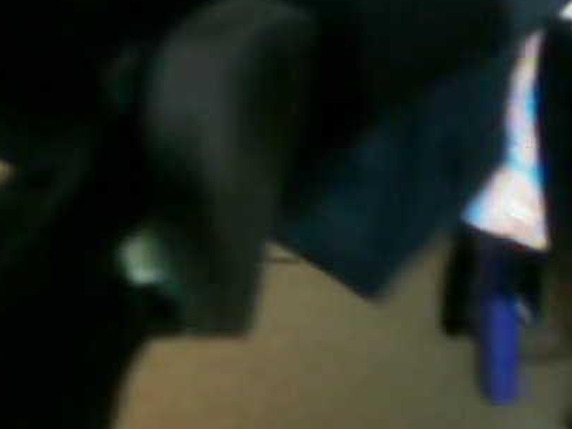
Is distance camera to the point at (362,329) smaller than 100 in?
yes
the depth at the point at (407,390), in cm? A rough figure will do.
It's 133 cm away.
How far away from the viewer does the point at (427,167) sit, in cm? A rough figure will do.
It's about 23 cm away.
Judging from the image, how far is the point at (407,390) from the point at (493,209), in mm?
About 1107 mm apart.
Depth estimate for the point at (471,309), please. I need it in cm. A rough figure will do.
About 38 cm.
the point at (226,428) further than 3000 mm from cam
no
